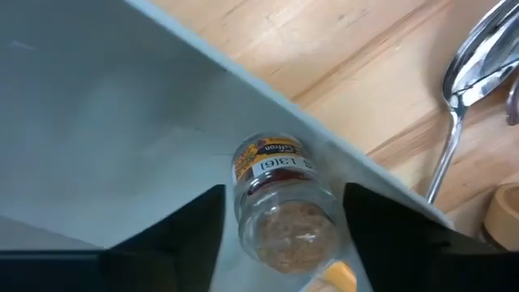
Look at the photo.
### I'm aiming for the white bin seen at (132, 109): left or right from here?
left

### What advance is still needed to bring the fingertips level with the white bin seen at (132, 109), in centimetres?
2.3 centimetres

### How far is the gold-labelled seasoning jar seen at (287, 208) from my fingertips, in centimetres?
2.2 centimetres

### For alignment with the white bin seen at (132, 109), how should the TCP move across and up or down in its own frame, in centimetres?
left 7.0 centimetres; up 3.1 centimetres

